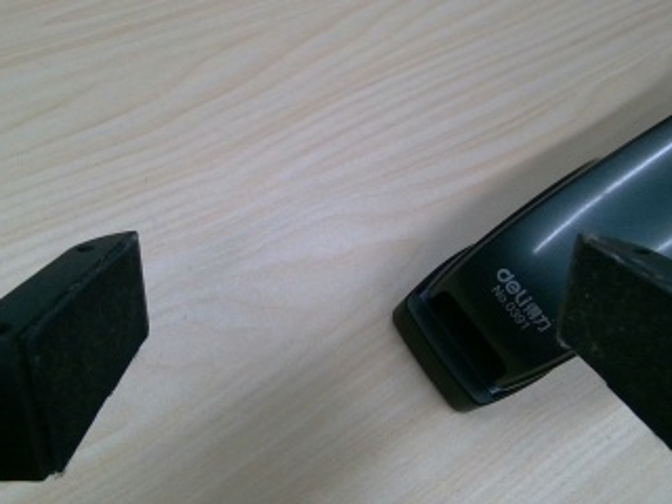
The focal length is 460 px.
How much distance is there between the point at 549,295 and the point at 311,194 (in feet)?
0.335

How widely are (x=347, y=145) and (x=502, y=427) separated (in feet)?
0.432

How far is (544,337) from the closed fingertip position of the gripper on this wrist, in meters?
0.063

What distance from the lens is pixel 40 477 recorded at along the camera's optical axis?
0.065 m

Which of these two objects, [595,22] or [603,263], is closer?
[603,263]

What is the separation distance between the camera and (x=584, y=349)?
3.61 inches

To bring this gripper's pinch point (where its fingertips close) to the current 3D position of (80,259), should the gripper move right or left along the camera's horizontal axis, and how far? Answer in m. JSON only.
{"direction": "left", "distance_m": 0.053}

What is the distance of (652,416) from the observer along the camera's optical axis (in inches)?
3.04

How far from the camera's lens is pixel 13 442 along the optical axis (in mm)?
62

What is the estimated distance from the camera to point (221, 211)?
0.186m

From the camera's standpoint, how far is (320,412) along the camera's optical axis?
15.9 cm

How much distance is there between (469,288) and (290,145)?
0.104 metres

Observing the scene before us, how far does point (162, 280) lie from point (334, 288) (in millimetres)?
66

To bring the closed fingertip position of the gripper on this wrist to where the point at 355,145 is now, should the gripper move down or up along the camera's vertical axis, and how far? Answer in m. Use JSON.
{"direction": "up", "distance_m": 0.051}

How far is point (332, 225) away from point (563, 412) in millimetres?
113

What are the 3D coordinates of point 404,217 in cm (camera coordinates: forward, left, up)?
(19.6, -2.9, 1.5)

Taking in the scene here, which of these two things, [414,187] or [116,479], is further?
[414,187]

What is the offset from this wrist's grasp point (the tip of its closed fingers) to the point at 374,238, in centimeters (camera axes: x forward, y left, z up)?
(7.9, -1.0, 0.8)

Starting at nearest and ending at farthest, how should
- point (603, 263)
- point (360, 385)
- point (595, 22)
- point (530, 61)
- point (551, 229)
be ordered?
point (603, 263)
point (551, 229)
point (360, 385)
point (530, 61)
point (595, 22)

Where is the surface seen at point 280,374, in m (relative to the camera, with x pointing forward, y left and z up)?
(0.162, 0.020, -0.044)

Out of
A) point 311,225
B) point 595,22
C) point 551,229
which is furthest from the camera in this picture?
point 595,22

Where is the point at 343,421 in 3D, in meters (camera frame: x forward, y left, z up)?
(0.159, -0.002, -0.059)

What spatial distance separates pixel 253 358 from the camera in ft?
0.536

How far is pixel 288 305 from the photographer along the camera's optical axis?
0.173 m

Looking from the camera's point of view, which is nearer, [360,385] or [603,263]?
[603,263]

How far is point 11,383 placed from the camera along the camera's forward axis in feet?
0.197
